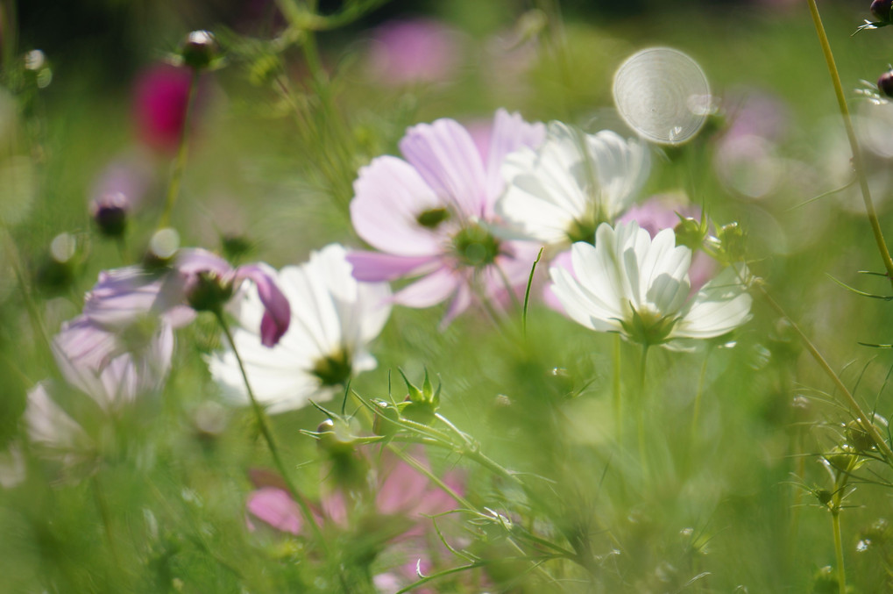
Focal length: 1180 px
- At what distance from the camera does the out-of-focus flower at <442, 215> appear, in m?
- 0.441 m
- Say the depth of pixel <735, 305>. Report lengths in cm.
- 35.2 cm
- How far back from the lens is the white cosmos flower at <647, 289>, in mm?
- 357 mm
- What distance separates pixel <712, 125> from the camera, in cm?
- 53.1 cm
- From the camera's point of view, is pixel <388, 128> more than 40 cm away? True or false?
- true
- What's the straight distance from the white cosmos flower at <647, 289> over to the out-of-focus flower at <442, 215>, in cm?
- 10.8 cm
